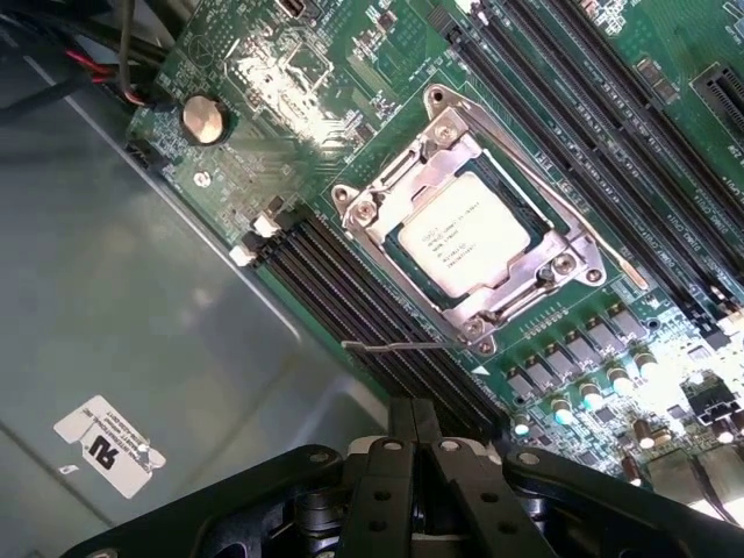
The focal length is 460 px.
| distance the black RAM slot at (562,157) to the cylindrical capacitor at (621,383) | 9.6 cm |
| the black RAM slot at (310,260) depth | 21.1 cm |
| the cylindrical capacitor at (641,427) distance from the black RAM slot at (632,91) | 13.9 cm |
